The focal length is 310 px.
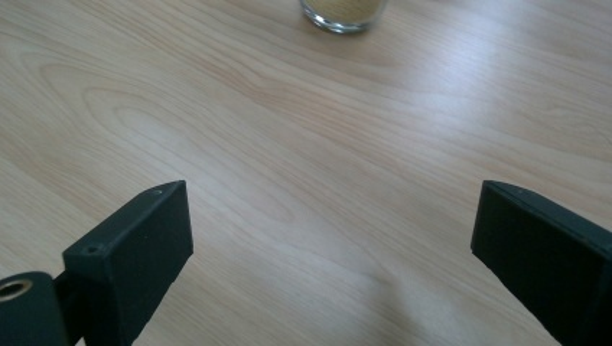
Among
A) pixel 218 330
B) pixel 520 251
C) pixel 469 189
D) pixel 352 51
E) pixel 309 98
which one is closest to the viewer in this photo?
pixel 520 251

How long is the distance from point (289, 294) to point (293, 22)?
175 mm

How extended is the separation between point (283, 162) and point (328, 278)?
0.057 metres

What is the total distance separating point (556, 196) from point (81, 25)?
0.280m

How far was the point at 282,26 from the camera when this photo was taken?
0.207 metres

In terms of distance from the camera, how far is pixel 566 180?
0.164 metres

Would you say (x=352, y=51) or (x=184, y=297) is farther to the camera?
(x=352, y=51)

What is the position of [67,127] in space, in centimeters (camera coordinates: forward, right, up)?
(14.5, -11.1, 2.1)

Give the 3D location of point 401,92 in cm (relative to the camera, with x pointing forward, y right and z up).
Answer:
(18.6, 5.7, 4.7)

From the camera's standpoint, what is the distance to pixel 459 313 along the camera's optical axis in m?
0.121

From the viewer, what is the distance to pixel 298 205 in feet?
0.452

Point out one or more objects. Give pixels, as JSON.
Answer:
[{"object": "glass jar", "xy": [344, 13]}]

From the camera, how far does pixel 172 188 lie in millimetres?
78

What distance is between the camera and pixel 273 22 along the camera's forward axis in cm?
20.9

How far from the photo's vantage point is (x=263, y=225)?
13.1cm

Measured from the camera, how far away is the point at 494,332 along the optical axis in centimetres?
11.8

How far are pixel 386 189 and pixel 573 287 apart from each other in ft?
0.287

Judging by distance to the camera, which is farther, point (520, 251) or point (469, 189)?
point (469, 189)
